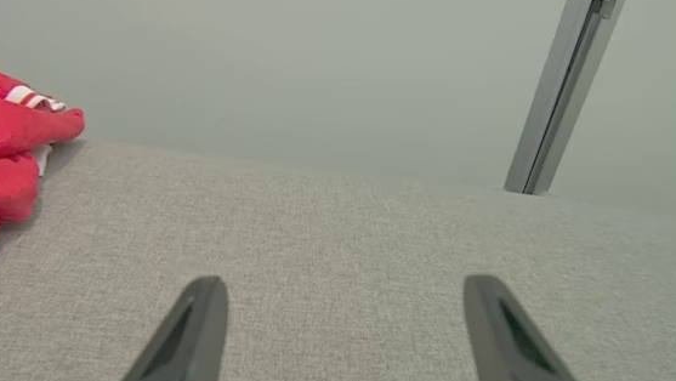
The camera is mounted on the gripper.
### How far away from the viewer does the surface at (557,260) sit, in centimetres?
36.8

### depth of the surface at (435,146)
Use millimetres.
764

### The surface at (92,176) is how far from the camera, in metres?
0.396

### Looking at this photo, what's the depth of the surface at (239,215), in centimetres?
36.6

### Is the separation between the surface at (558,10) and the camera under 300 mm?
No

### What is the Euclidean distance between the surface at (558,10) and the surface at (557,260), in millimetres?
426

